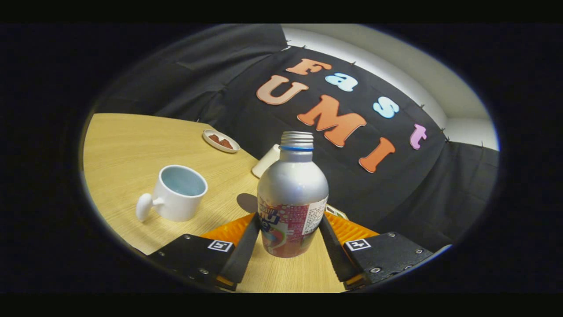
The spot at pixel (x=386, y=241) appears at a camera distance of 61 millimetres.
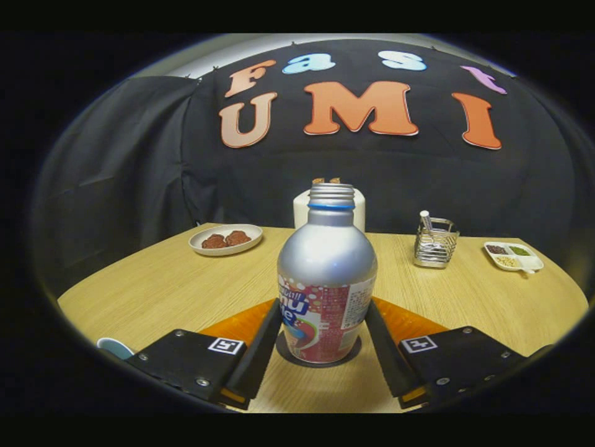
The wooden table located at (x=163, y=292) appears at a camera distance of 288 millimetres.
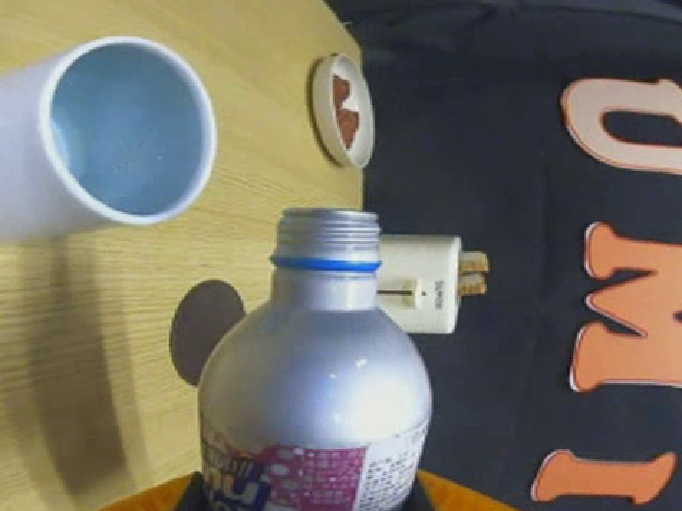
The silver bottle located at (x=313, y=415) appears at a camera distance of 101 millimetres.
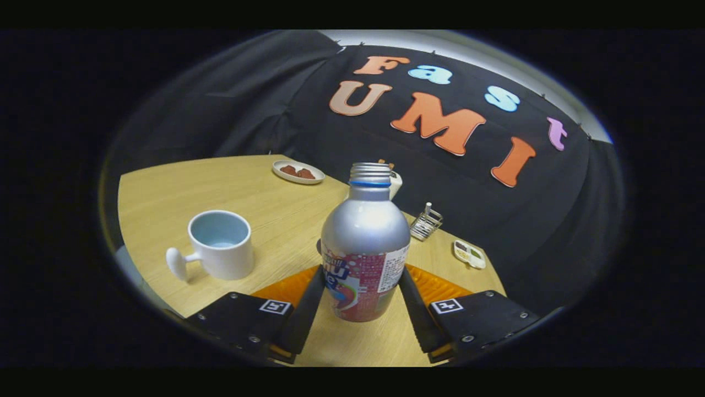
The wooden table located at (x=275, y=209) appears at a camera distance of 397 millimetres.
